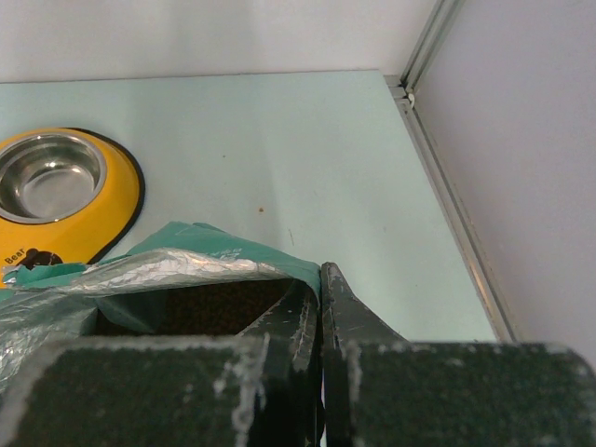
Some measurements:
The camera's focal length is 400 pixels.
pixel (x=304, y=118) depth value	26.3 in
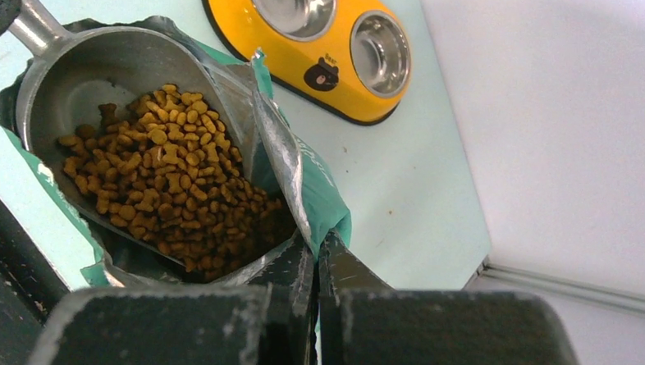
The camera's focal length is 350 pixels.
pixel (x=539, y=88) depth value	24.2 in
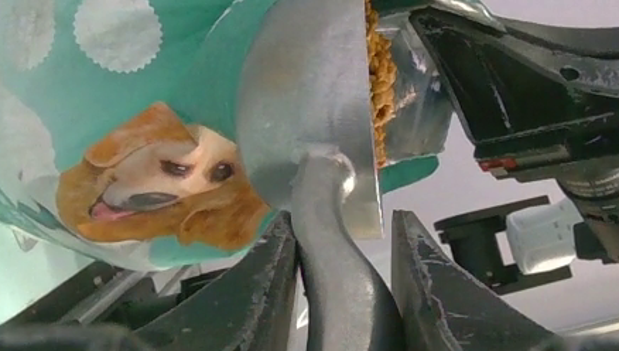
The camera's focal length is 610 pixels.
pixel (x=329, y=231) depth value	4.9 in
